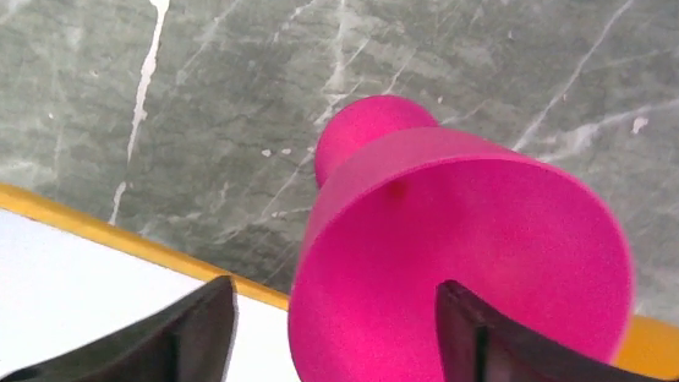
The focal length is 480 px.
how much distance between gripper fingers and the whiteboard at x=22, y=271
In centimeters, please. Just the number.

10.0

